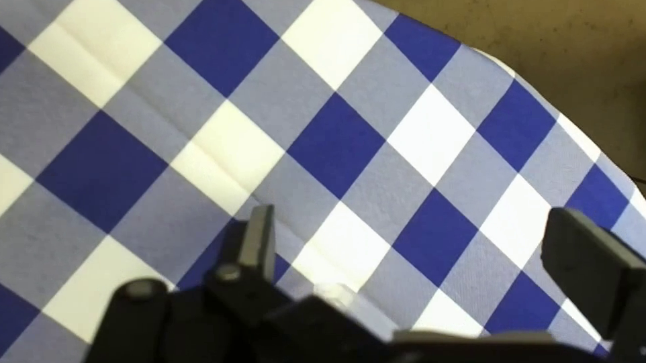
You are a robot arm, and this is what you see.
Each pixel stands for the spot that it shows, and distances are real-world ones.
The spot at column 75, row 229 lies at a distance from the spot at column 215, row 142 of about 0.08 m.
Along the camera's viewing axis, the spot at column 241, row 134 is 0.26 m out.
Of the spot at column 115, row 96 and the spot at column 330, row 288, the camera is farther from the spot at column 330, row 288.
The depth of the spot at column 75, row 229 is 0.23 m.
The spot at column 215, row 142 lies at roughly 0.25 m from the camera.
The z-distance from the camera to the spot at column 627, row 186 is 0.34 m.
